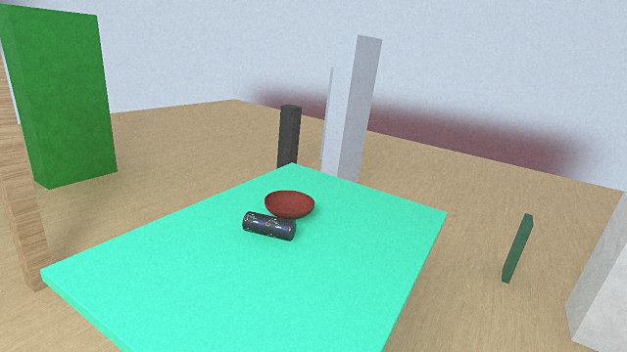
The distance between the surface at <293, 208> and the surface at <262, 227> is 19.0 centimetres.
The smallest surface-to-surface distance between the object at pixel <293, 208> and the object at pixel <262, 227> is 2.8 centimetres.
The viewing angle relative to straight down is 68°.
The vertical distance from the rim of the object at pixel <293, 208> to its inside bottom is 4.2 centimetres.
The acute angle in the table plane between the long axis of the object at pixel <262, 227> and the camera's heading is 78°.
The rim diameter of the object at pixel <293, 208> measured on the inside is 14.6 centimetres.
